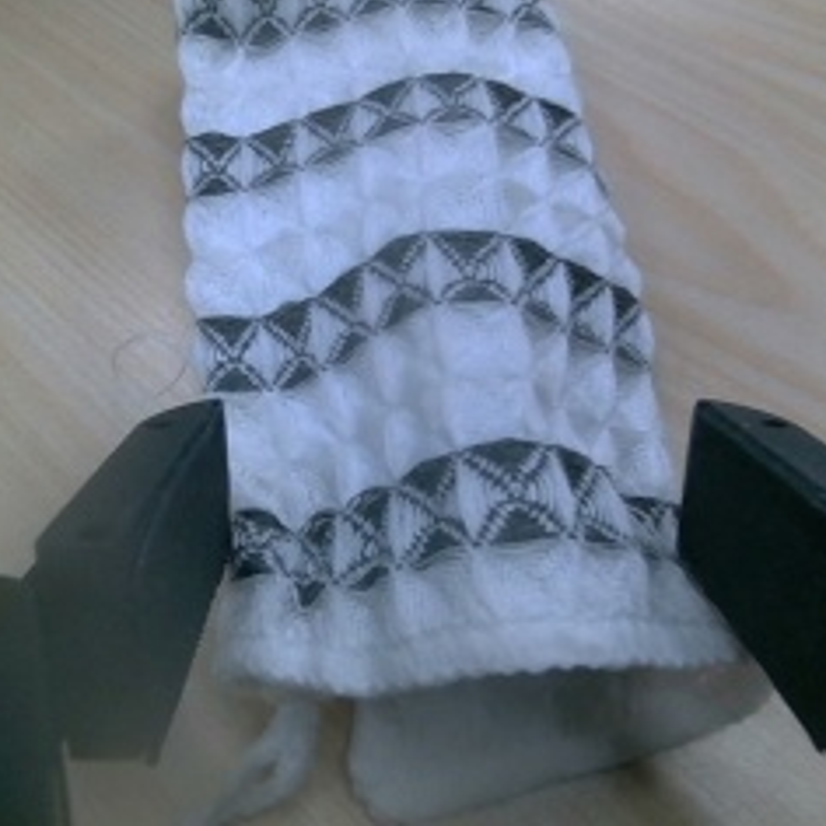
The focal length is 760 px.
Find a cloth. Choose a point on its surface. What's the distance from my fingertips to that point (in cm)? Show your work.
Where the fingertips would meet: at (447, 449), depth ≈ 11.2 cm
Cloth: at (418, 278), depth ≈ 9.3 cm
Forward = object depth - fingertip depth = 9.3 - 11.2 = -1.9 cm
Right of the fingertips ≈ -0.5 cm
Down from the fingertips ≈ -2.2 cm
Total distance = sqrt(forward^2 + right^2 + down^2) = sqrt((-1.9)^2 + (-0.5)^2 + (-2.2)^2) = 2.9 cm
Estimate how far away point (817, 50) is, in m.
0.173
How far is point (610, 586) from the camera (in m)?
0.078
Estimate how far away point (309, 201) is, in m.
0.111
